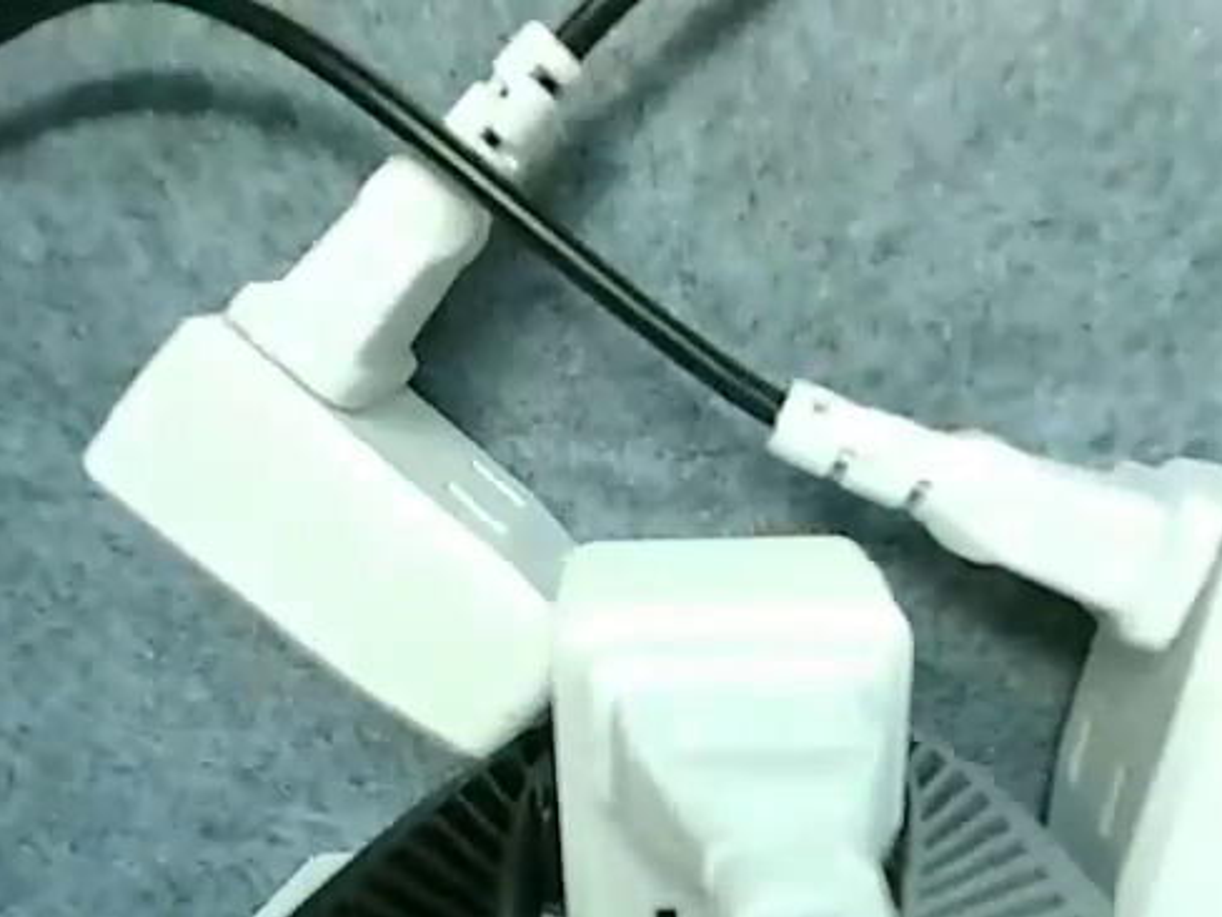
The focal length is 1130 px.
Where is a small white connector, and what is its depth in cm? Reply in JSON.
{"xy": [1115, 544], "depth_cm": 9.5}
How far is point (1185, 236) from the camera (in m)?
0.111
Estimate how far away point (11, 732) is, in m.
0.152
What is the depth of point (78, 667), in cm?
14.8
